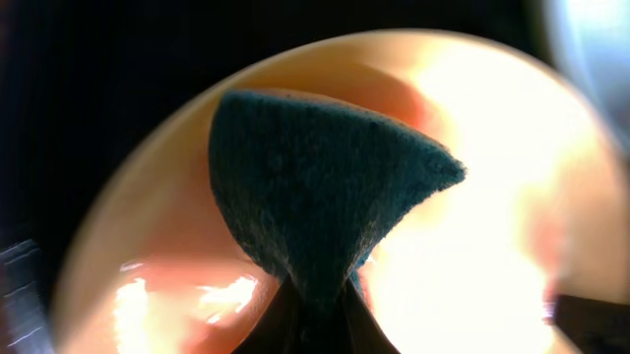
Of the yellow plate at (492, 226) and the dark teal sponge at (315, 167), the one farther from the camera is the yellow plate.
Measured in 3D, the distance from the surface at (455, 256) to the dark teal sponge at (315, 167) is 3 in.
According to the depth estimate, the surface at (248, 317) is 4 in from the camera.
